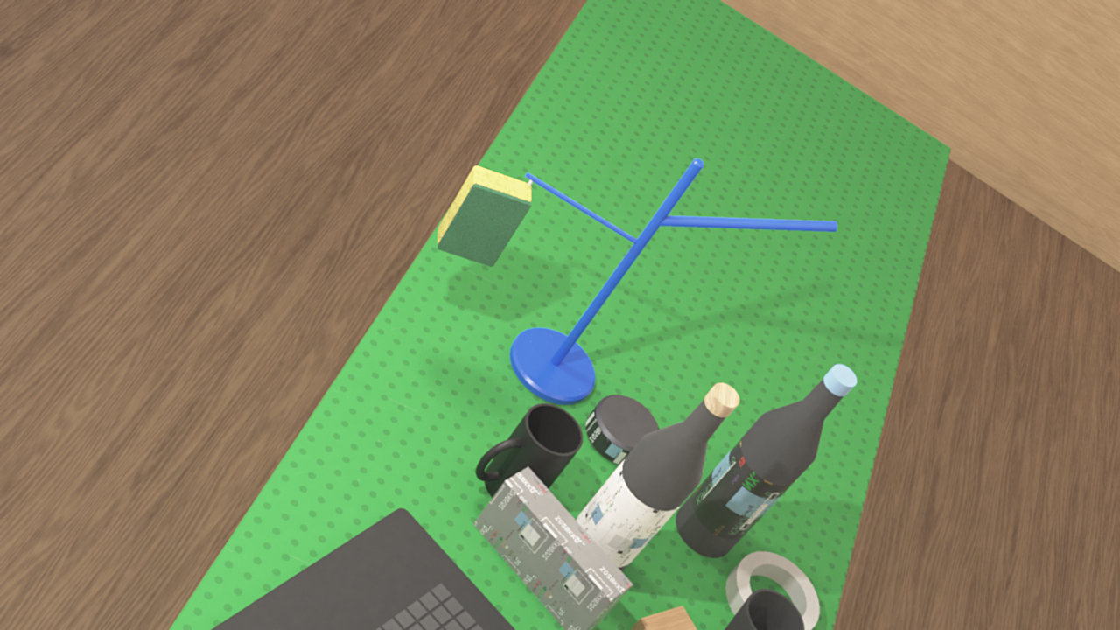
How long would a straight line from the can at pixel 619,426 to the mug at pixel 533,448 be? A rough figure will do. Reply in plain English.
Answer:
Looks like 0.2 meters.
How long would a straight line from the spot at 440,193 to the sponge at pixel 484,216 be? A rough figure will do. Reply in plain English.
Answer:
Looks like 1.8 meters.
How long would a straight line from the spot at 721,533 to the bottle at pixel 654,480 be? A rough figure will do. Reply in plain English.
Answer:
Looks like 0.2 meters.
How long would a straight line from the spot at 563,282 to the spot at 570,566 be? A rough figure will do. Reply in plain English.
Answer:
Looks like 0.5 meters.
How long would a straight line from the spot at 10,97 to the spot at 519,335 be? A rough figure will do. Reply in plain English.
Answer:
Looks like 1.6 meters.
What is the depth value of the spot at 440,193? A rough figure will do. Reply in plain English.
Answer:
Close to 3.6 meters.
